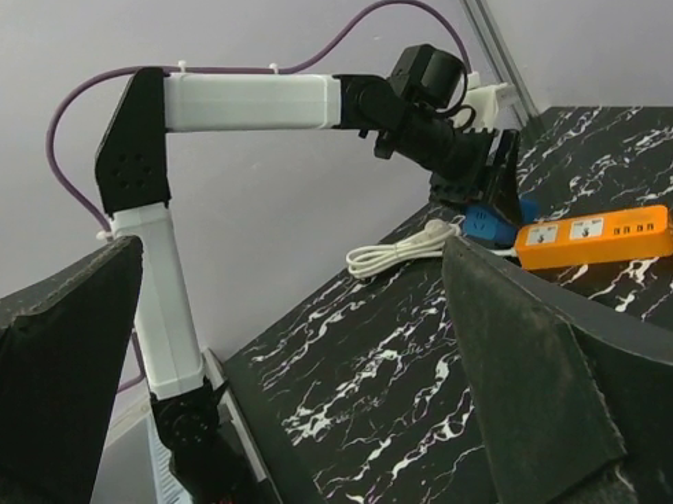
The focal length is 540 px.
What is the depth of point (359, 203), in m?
0.947
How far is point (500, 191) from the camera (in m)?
0.622
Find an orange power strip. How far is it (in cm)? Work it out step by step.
Position in the image: (625, 235)
Opposite edges: (592, 216), (598, 262)
Span in pixels = √((598 − 592)² + (262 − 216)²) = 46 px
Actual span ≈ 5.1 cm
Distance = focal length × actual span / span in pixels = 540 × 5.1 / 46 = 59.9 cm
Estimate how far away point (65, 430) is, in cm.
10.0
